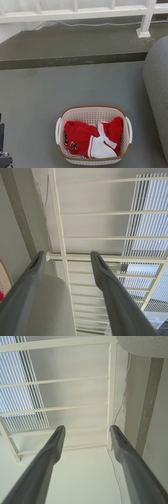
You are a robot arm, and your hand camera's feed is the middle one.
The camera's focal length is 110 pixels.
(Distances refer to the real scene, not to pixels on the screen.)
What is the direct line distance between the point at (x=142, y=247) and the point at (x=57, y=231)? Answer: 68.7 cm
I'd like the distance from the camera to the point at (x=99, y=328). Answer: 178.6 cm
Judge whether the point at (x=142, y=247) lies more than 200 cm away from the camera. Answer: No
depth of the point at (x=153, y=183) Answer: 74.7 cm
